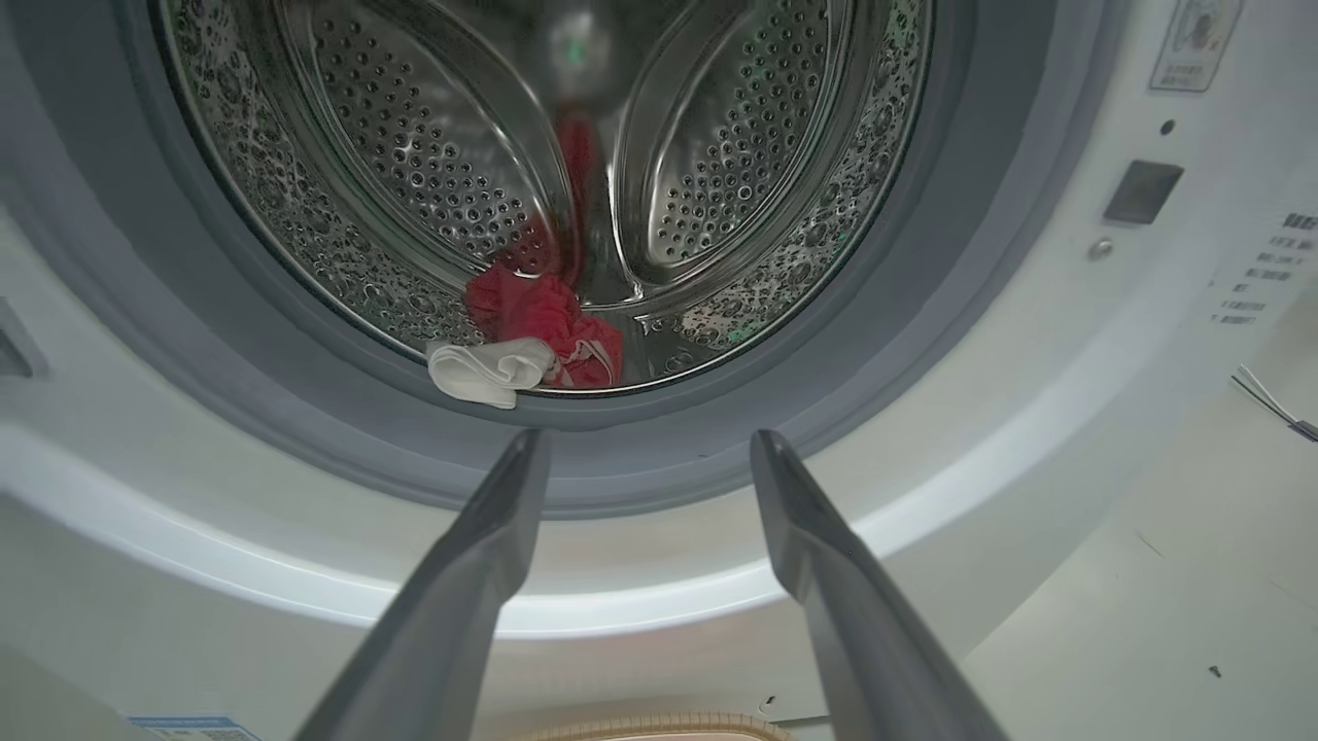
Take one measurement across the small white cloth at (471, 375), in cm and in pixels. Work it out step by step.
Physical size ≈ 5.3 cm
Opposite edges: (430, 377), (546, 372)
Apparent size = √((546 − 430)² + (377 − 372)²) = 116 px
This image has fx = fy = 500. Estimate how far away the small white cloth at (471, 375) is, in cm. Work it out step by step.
Distance = focal length × physical size / apparent size = 500 × 5.3 / 116 = 22.8 cm
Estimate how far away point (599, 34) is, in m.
0.40
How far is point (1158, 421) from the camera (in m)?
0.20
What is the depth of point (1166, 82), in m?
0.13
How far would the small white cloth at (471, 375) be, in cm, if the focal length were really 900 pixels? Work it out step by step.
Distance = focal length × physical size / apparent size = 900 × 5.3 / 116 = 41.1 cm
